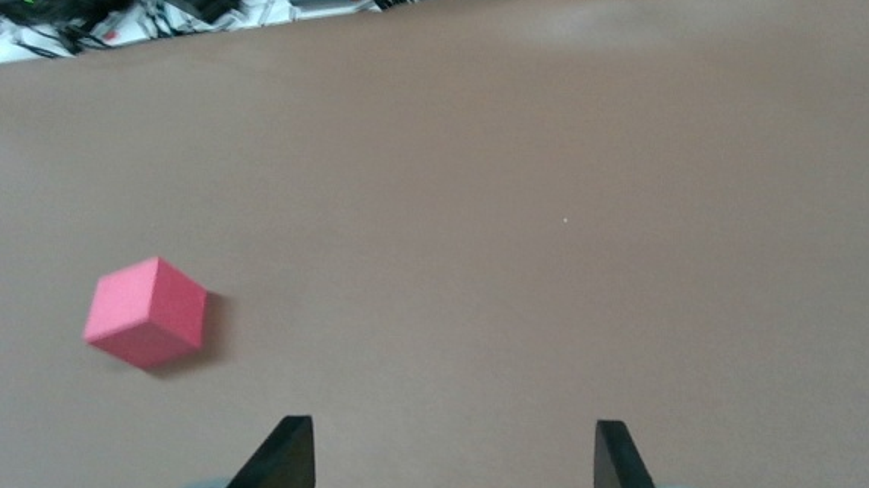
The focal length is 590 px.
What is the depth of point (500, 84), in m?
0.547
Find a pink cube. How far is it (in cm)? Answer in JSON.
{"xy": [146, 307], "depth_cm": 44.3}
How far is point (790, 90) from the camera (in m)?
0.443
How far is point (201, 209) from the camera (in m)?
0.586
